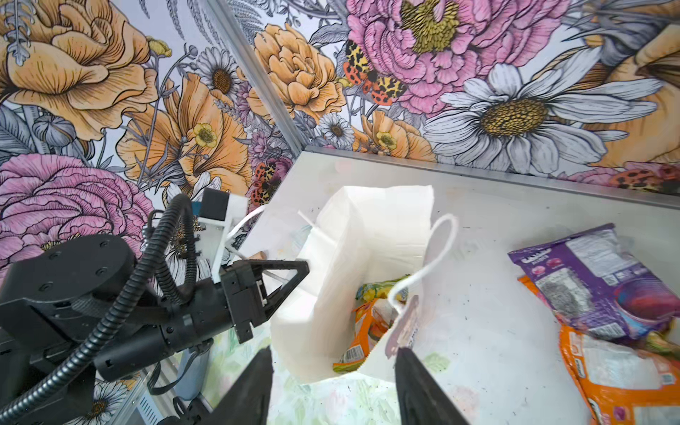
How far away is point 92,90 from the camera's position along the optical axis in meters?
0.454

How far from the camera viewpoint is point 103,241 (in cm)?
18.2

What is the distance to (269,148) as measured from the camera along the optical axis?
2.666ft

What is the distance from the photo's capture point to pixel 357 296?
1.557 feet

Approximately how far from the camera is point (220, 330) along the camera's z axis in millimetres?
242

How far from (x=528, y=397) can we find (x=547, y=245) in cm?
22.2

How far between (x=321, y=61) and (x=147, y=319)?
58.9 cm

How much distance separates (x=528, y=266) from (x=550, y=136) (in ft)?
0.780

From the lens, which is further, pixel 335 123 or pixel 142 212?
pixel 335 123

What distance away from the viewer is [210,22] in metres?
0.581

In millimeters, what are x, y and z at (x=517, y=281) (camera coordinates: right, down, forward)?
(336, 94, 433)

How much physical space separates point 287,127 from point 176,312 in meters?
0.727

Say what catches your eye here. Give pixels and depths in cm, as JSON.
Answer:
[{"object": "purple packet", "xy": [596, 280], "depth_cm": 33.9}, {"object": "orange packet", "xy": [362, 331], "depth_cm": 36.2}, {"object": "green-yellow packet", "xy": [379, 290], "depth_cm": 45.4}]

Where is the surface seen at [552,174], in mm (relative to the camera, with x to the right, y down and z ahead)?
(466, -103, 505)

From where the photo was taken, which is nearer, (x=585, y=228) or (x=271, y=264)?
(x=271, y=264)

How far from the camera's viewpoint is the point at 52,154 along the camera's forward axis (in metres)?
0.435

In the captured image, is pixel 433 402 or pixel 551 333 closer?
pixel 433 402

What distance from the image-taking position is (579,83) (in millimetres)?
364
